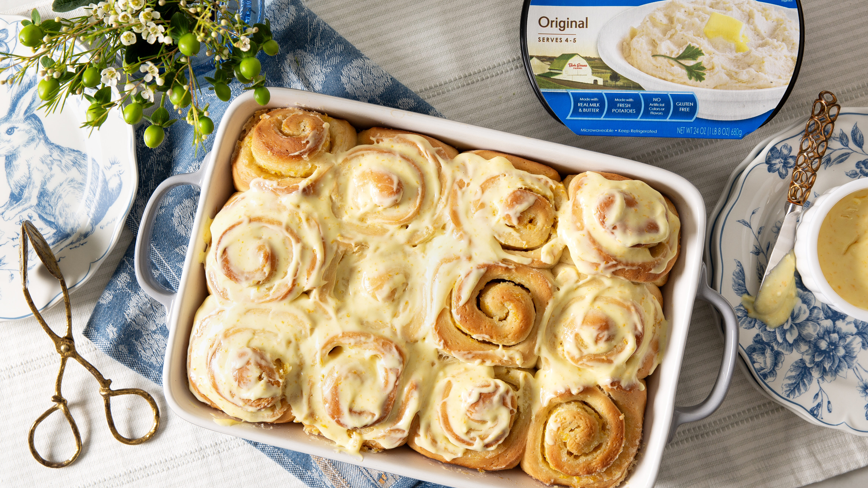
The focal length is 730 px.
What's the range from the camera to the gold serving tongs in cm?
about 53.3 cm
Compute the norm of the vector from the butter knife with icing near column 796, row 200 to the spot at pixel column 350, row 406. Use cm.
about 32.1 cm
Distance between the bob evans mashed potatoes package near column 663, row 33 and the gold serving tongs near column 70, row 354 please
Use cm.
about 48.0 cm
